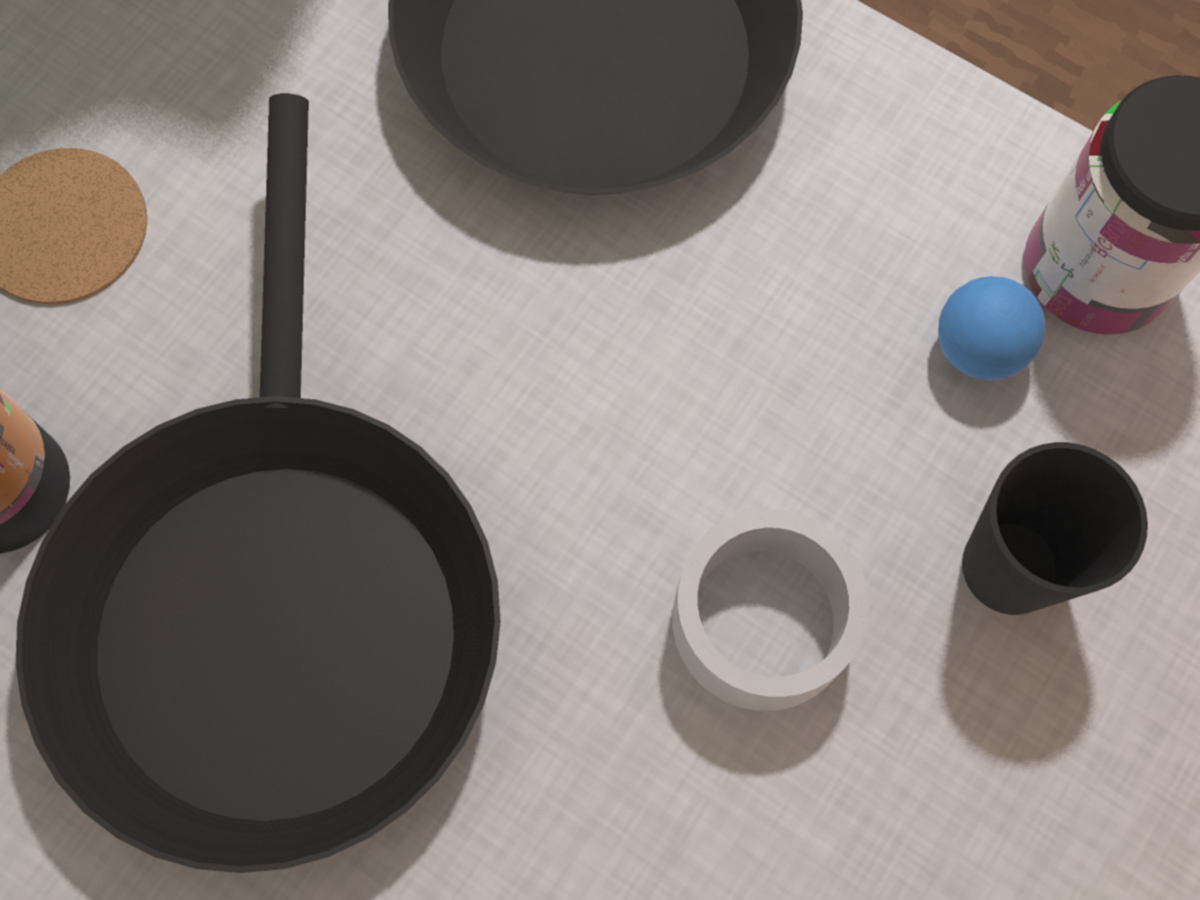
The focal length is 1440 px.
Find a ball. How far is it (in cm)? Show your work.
Position in the image: (991, 328)
Endpoints: (938, 328), (1044, 328)
Apparent span = 1044 − 938 = 106 px
True span ≈ 5.5 cm
Depth = focal length × true span / apparent span = 1440 × 5.5 / 106 = 74.7 cm
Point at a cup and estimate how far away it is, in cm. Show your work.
Position in the image: (1054, 529)
Endpoints: (964, 551), (1141, 495)
Apparent span = √((1141 − 964)² + (551 − 495)²) = 186 px
True span ≈ 9.5 cm
Depth = focal length × true span / apparent span = 1440 × 9.5 / 186 = 73.5 cm
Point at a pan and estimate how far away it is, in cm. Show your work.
Position in the image: (259, 609)
Endpoints: (144, 433), (499, 615)
Apparent span = √((499 − 144)² + (615 − 433)²) = 399 px
True span ≈ 20.9 cm
Depth = focal length × true span / apparent span = 1440 × 20.9 / 399 = 75.4 cm
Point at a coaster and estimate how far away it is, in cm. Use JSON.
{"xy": [67, 225], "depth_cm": 83.1}
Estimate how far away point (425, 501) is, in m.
0.760
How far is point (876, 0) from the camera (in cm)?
198.7
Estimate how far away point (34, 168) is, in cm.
84.3
